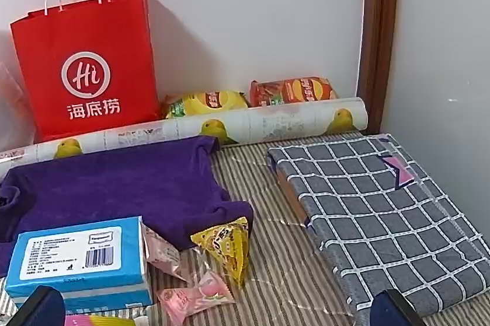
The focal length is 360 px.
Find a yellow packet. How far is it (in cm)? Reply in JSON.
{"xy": [225, 241], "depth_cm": 37.4}
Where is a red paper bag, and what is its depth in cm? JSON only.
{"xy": [86, 54], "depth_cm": 52.7}
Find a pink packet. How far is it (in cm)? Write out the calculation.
Position in the image: (180, 301)
Edges: (165, 310), (225, 284)
Apparent span = √((225 - 165)² + (310 - 284)²) = 65 px
Physical span ≈ 6.8 cm
Depth = focal length · physical span / apparent span = 360 · 6.8 / 65 = 37.7 cm
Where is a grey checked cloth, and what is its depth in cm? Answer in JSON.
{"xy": [384, 228], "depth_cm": 41.4}
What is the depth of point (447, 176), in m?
0.58
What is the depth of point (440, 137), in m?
0.58
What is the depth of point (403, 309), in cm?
9.1
